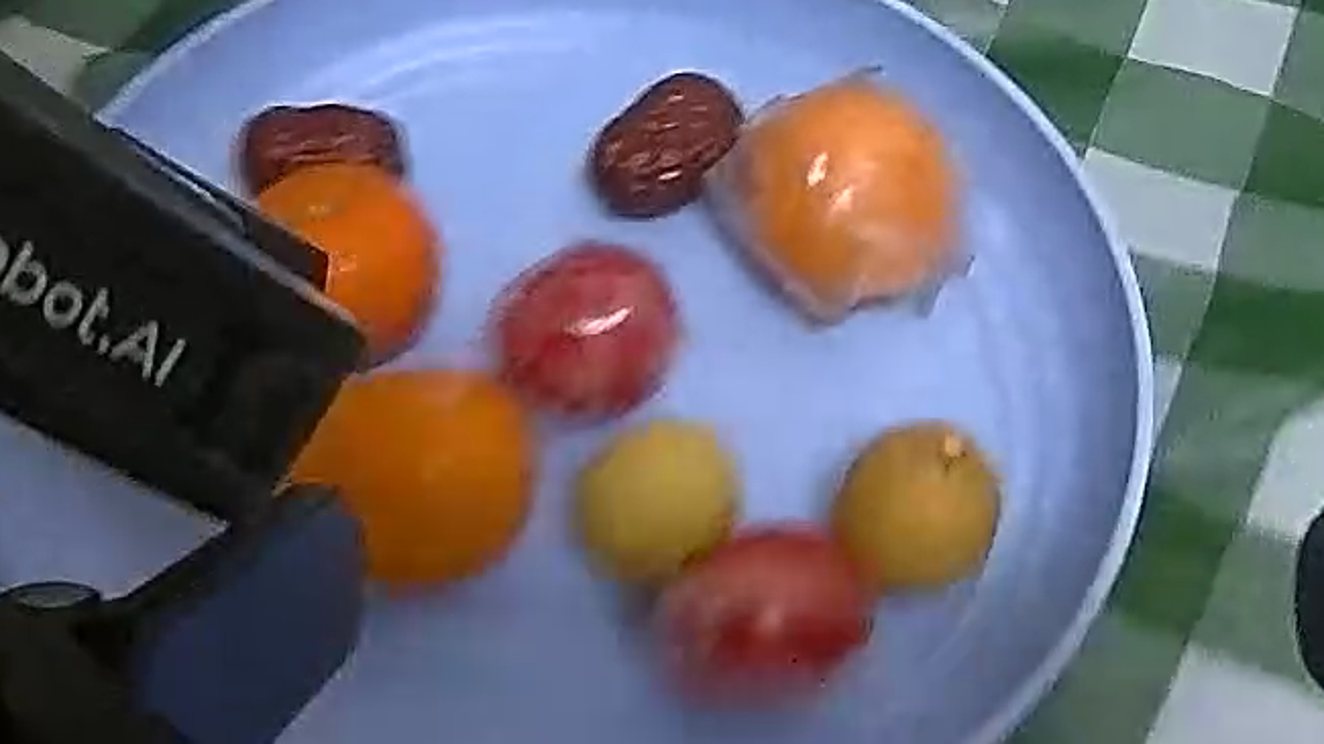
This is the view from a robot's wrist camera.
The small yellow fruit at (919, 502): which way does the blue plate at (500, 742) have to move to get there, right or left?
Right

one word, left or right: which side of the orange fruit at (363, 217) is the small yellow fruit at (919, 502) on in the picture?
Right

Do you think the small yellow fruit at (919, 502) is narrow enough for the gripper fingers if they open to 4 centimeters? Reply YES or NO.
YES

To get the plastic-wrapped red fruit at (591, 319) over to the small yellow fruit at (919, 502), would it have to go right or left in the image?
Right

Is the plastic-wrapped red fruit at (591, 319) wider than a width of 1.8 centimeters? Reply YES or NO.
YES

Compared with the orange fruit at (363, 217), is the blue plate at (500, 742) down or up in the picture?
Down

